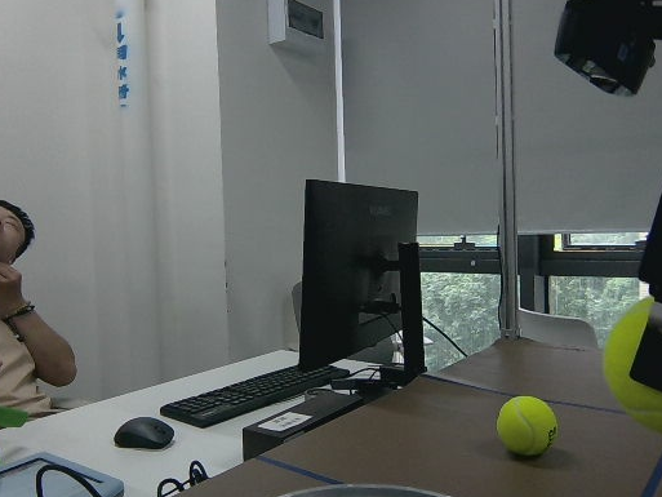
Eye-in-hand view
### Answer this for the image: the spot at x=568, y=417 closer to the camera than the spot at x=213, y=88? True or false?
true

